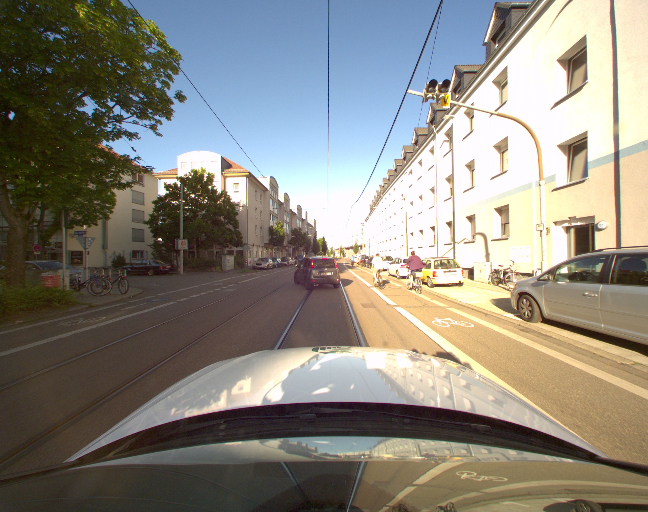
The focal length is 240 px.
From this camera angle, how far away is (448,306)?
25.2 feet

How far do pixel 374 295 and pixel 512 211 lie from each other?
7.34 meters

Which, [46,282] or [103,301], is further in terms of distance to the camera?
[103,301]

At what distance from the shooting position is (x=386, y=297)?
29.9ft

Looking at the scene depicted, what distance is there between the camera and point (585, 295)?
14.0 feet

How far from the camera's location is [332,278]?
35.8ft

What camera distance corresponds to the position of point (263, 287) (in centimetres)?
1231

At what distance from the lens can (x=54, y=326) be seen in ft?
18.3

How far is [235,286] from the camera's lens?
41.2 feet

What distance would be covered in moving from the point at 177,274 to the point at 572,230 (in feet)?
88.7

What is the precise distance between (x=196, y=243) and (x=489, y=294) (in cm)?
2848

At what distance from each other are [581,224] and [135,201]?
45.9 metres

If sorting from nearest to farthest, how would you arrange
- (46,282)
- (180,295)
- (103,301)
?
(46,282), (103,301), (180,295)

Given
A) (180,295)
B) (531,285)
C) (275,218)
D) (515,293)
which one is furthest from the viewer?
(275,218)

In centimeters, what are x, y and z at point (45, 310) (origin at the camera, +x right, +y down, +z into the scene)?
(-815, 159, 698)

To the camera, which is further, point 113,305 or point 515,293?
point 113,305

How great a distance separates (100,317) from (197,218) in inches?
905

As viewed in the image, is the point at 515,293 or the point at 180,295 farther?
the point at 180,295

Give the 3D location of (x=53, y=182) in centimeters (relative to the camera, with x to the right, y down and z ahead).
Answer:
(-768, -198, 677)

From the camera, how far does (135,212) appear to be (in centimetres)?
3510

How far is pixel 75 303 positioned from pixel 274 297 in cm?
626

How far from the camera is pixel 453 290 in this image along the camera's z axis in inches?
407

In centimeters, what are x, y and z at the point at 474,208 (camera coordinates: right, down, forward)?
(816, -255, 1359)
